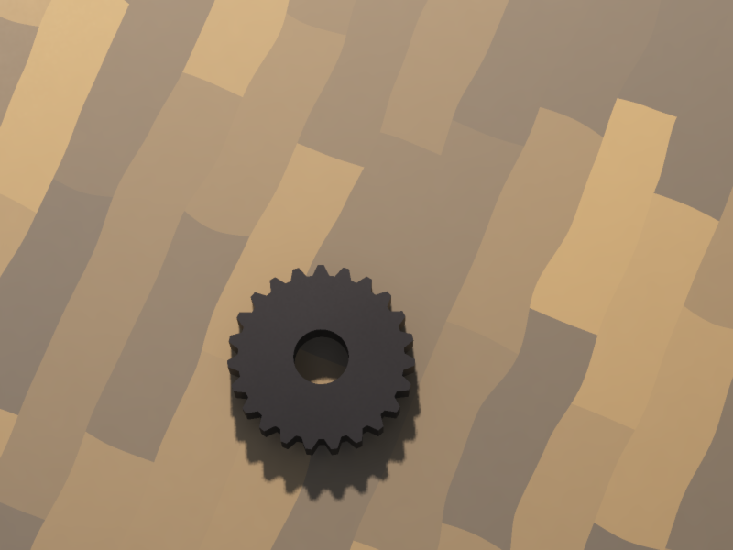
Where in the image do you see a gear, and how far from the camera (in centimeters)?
(301, 323), 55.3 centimeters

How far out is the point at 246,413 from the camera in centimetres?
54.9

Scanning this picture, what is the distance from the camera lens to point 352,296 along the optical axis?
1.818ft

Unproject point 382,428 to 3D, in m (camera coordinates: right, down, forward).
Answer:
(0.004, 0.036, 0.549)

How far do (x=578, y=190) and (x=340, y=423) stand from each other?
8.3 centimetres

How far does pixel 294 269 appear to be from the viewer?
556 millimetres

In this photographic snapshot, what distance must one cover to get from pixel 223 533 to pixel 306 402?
3.7 cm

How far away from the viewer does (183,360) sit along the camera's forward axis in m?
0.560

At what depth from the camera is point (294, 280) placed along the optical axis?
55.5 centimetres

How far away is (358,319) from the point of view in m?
0.553

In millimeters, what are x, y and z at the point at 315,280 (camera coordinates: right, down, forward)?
(-12, 1, 555)

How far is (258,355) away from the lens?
0.551 meters

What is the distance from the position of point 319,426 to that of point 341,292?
0.033m

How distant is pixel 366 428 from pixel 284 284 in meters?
0.040

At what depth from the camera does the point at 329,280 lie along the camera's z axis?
555 mm
